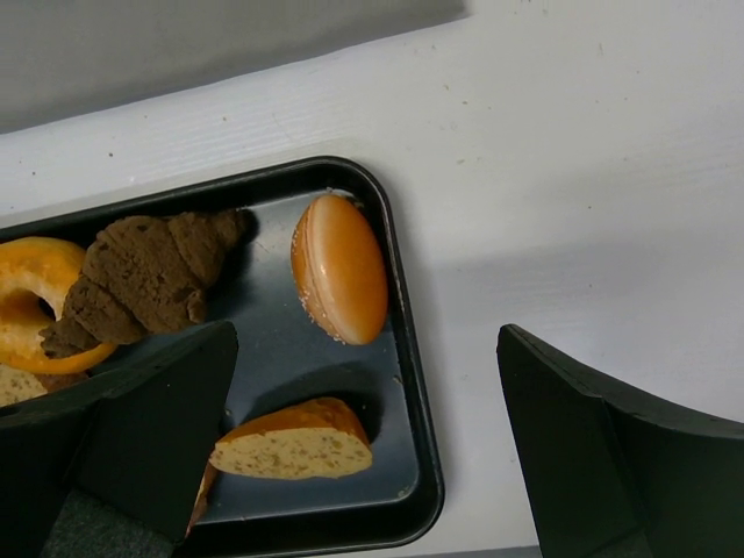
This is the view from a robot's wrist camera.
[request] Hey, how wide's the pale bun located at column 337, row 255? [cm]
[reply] about 4.9 cm
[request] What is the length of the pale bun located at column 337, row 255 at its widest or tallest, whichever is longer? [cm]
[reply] about 8.2 cm
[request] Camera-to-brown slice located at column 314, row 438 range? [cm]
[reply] about 25.7 cm
